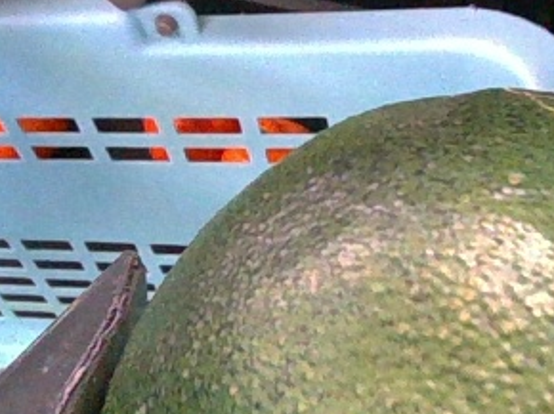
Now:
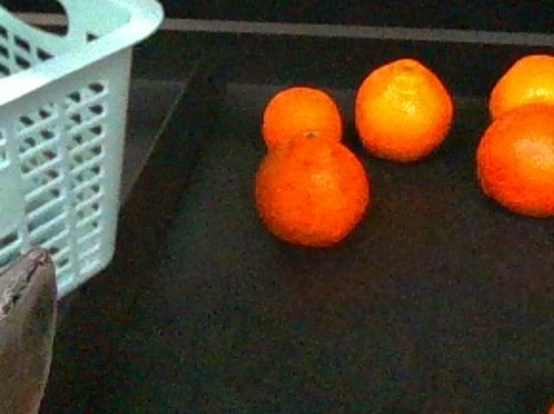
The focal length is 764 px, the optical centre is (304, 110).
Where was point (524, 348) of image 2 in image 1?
out of view
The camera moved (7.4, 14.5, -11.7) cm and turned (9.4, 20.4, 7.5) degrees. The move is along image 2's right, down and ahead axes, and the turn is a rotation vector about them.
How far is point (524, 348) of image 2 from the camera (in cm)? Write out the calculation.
Same point in image 1: out of view, so can't triangulate
Depth ≈ 57.3 cm
